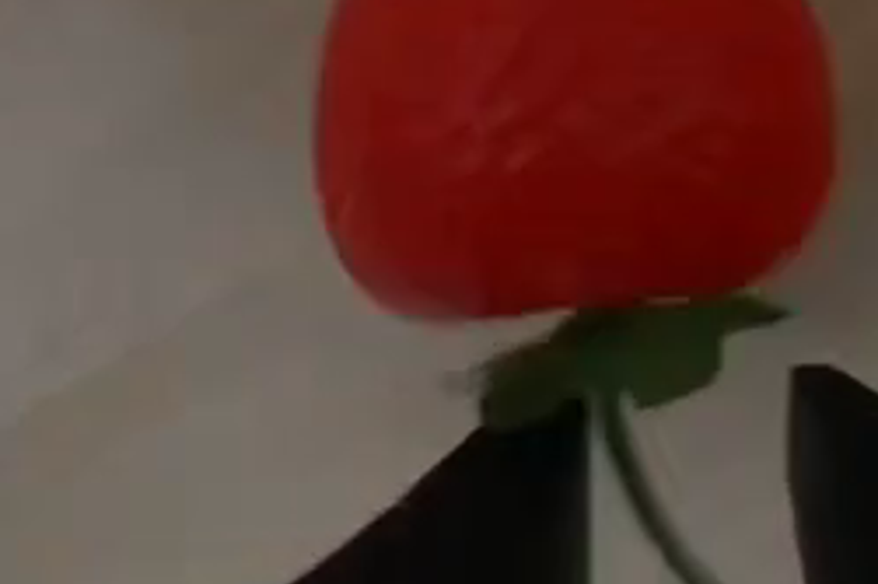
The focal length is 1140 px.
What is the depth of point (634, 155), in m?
0.076
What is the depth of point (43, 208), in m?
0.114
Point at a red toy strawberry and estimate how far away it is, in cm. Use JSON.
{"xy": [571, 57], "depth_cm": 7.5}
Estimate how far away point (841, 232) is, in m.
0.113
